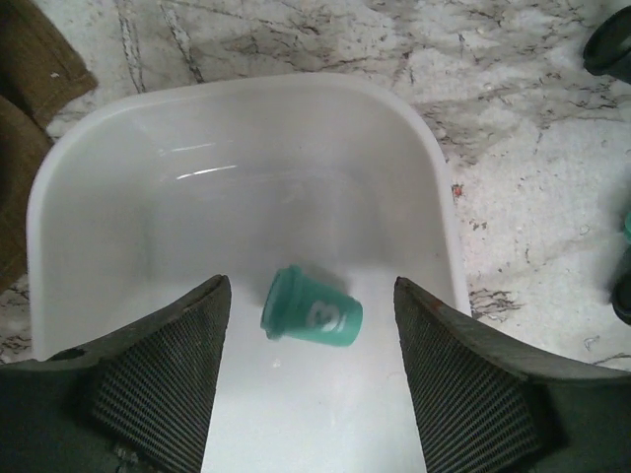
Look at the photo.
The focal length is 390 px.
Roughly how far is pixel (197,228) from pixel (214,98) in the actual scene? [inches] No need to be exact.
~3 in
Roughly how far is pixel (441,17) from pixel (245,127) in the actual scene? [inches] No need to be exact.
~5 in
Roughly how far is pixel (349,101) from pixel (156,145) in the actual scene? [inches] No need to be exact.
~4 in
